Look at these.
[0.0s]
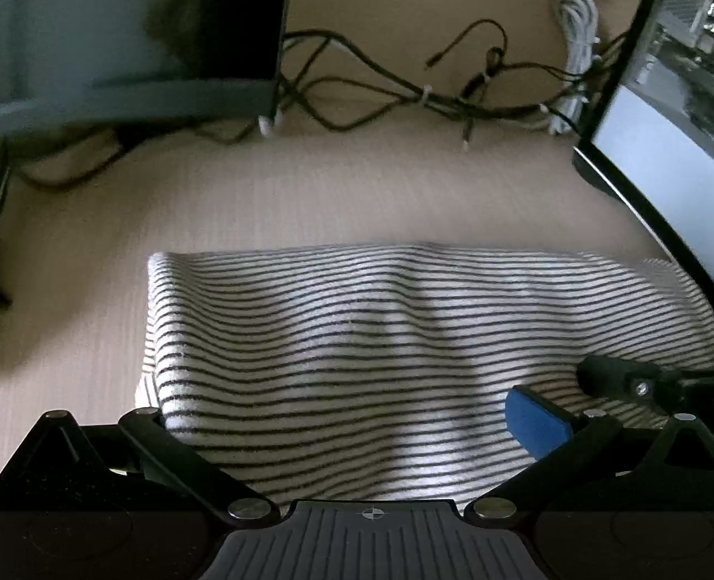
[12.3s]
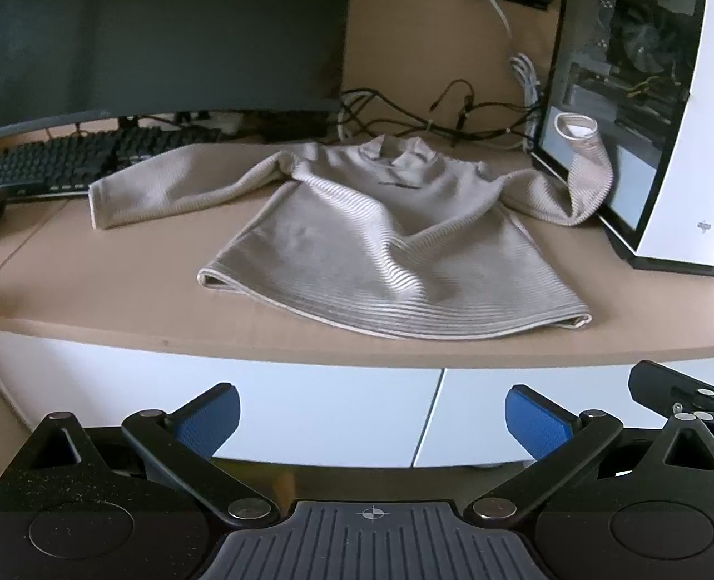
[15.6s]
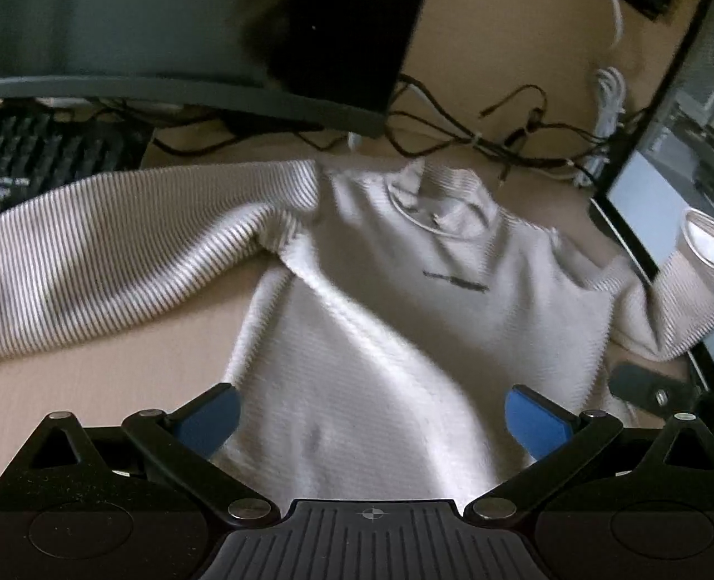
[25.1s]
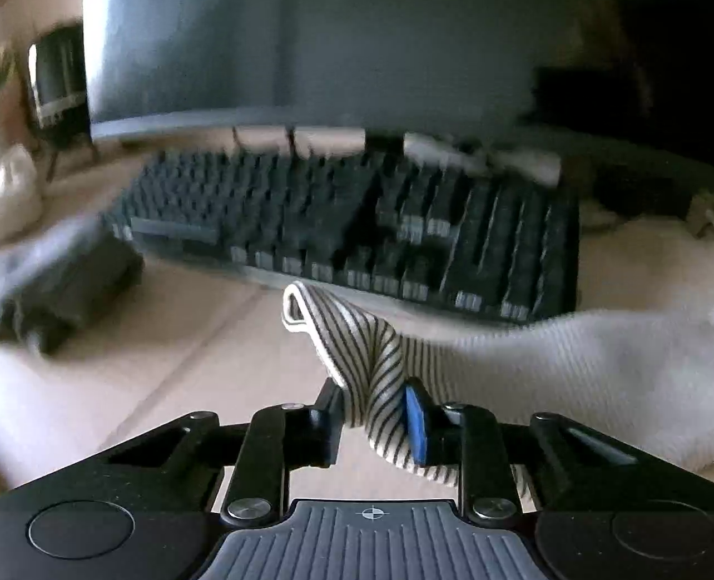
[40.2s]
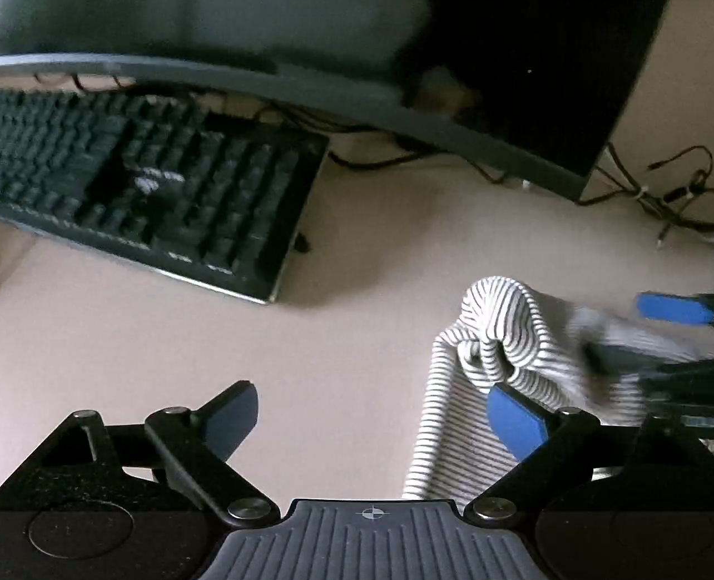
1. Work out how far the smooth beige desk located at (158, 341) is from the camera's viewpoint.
221 mm or so.
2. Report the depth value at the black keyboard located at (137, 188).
Somewhere near 246 mm.
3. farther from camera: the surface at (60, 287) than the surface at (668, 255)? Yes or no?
no
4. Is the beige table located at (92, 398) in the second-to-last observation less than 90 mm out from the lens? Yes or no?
no
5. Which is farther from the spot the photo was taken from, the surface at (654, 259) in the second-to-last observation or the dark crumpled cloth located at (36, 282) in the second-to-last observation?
The surface at (654, 259) in the second-to-last observation.
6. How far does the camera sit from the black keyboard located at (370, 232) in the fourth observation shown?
Its depth is about 262 mm.
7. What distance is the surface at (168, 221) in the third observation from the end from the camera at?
I'd say 251 mm.
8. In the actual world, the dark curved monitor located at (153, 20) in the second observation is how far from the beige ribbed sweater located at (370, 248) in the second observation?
It's about 441 mm.
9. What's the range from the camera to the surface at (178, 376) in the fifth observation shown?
Its depth is about 212 mm.
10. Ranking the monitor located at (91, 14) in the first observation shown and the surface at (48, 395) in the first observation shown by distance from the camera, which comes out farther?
Probably the surface at (48, 395) in the first observation shown.
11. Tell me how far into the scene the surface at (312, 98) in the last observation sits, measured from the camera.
It's roughly 242 mm from the lens.
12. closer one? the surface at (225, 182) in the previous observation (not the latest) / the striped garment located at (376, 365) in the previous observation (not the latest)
Closer: the striped garment located at (376, 365) in the previous observation (not the latest)
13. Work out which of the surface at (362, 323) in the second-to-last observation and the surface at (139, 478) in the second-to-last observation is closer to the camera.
the surface at (139, 478) in the second-to-last observation
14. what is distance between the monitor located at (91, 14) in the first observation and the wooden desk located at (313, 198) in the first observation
Around 193 mm.
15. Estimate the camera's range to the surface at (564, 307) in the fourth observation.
I'd say 206 mm.
